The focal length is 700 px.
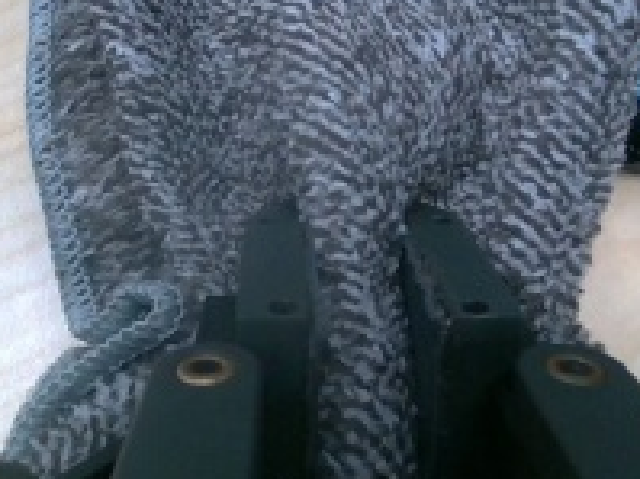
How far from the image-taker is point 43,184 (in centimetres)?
10.3

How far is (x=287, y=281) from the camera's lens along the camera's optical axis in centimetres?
7.5

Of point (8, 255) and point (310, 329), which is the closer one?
point (310, 329)

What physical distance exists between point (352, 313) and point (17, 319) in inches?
2.93

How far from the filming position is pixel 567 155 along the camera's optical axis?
91 millimetres

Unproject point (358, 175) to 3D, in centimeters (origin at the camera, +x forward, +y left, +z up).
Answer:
(8.8, -0.5, 0.8)

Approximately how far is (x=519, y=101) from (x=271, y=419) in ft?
0.171

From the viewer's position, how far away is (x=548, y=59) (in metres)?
0.091

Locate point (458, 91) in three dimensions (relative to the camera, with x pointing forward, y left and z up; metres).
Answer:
(0.093, -0.018, 0.020)

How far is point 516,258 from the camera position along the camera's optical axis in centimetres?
9.0

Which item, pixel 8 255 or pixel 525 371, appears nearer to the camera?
pixel 525 371

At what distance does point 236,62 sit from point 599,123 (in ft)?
0.162

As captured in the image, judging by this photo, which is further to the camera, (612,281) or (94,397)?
(612,281)

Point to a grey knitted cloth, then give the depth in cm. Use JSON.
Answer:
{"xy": [355, 24], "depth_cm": 9.5}

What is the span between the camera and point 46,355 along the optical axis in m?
0.125

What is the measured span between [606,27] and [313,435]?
0.062 metres

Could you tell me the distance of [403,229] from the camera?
0.088m

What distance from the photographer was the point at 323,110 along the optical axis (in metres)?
0.090
